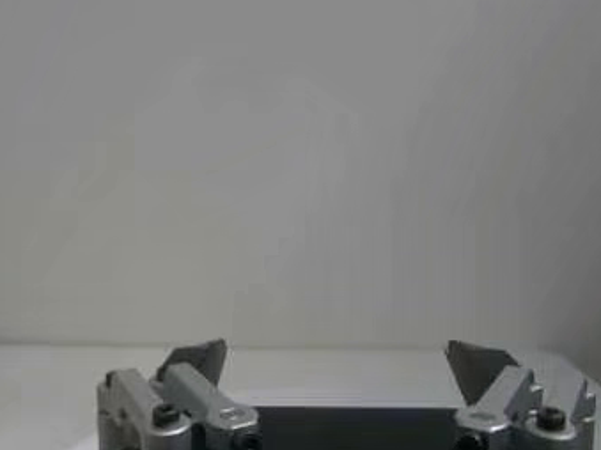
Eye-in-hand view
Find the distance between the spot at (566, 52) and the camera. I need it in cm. Maybe 61.3 cm.
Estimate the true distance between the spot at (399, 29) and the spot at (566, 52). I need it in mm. About 182 mm, straight-line.
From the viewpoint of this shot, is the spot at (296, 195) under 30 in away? yes
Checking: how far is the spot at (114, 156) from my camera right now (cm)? I'd estimate 63.6 cm.
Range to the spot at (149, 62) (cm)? Depth: 62.1 cm.
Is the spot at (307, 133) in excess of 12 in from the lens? yes
